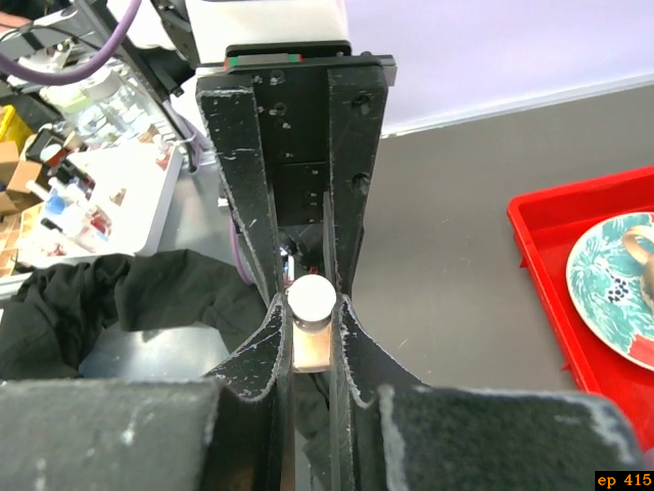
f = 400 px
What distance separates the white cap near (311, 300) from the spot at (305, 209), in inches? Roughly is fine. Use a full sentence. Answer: The estimated distance from the spot at (305, 209) to the white cap near (311, 300) is 4 inches.
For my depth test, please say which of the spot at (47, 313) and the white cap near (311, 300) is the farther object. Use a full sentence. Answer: Given the spot at (47, 313) and the white cap near (311, 300), the farther one from the lens is the spot at (47, 313).
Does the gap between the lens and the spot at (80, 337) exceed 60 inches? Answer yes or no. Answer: no
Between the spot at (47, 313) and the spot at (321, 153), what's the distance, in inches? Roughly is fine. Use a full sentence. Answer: From the spot at (47, 313) to the spot at (321, 153) it is 23 inches.
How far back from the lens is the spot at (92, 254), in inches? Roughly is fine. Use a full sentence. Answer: The spot at (92, 254) has a depth from the camera of 27 inches.
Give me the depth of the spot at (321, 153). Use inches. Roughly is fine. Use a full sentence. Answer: The estimated depth of the spot at (321, 153) from the camera is 7 inches.
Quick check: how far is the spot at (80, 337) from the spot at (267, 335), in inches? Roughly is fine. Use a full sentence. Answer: Going straight from the spot at (80, 337) to the spot at (267, 335) covers 26 inches.
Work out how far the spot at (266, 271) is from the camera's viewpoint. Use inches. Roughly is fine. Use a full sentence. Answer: Seen from the camera, the spot at (266, 271) lies at a depth of 7 inches.
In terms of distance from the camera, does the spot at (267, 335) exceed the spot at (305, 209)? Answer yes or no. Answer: no
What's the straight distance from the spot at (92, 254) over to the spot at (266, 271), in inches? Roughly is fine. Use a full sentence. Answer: Going straight from the spot at (92, 254) to the spot at (266, 271) covers 26 inches.
